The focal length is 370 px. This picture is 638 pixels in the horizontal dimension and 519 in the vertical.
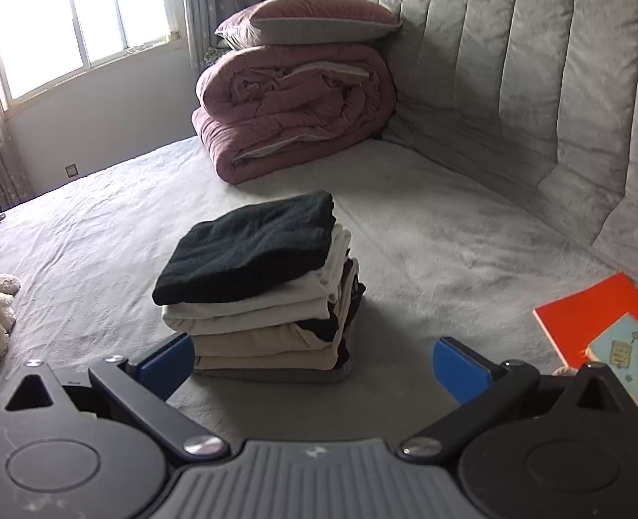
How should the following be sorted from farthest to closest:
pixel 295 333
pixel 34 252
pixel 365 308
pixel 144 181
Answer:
pixel 144 181, pixel 34 252, pixel 365 308, pixel 295 333

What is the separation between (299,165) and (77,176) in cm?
209.2

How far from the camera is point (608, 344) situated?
1.018 feet

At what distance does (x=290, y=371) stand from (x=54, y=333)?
438 millimetres

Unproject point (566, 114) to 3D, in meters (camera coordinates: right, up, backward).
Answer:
(0.393, 0.225, -0.461)

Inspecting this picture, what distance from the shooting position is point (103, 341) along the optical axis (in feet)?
1.573

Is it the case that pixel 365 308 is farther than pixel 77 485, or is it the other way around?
pixel 365 308

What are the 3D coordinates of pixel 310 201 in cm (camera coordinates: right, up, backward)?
(-0.9, 6.1, -39.3)

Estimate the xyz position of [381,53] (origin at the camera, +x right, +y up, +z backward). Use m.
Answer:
(0.172, 0.559, -0.896)

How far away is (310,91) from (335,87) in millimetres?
69

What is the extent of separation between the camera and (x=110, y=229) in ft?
2.682

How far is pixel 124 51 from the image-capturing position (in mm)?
1987

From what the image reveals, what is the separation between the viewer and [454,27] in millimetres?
660

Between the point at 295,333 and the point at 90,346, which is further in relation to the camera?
the point at 90,346

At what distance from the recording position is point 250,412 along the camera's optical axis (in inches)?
14.23

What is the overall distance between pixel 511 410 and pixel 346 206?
0.631 meters

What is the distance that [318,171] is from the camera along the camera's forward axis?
2.802 ft

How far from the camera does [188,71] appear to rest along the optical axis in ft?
6.902

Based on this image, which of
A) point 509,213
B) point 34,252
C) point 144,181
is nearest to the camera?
point 509,213

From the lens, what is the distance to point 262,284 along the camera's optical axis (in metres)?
0.318

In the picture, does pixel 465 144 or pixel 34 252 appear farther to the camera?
pixel 34 252

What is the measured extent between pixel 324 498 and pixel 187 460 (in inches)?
0.95

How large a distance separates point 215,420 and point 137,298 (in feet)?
0.956
